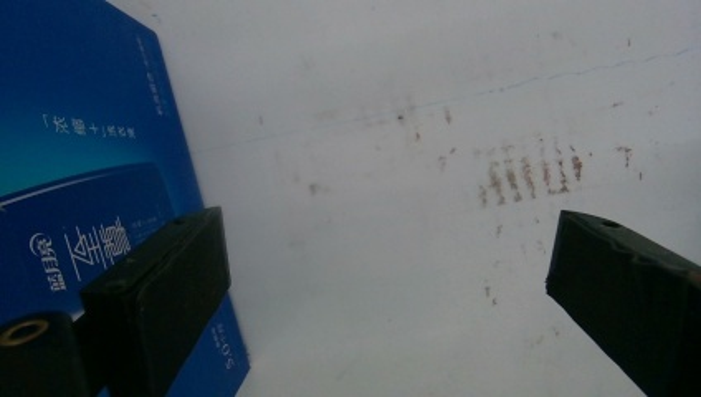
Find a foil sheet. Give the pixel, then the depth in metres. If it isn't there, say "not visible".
not visible
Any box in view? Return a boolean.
True
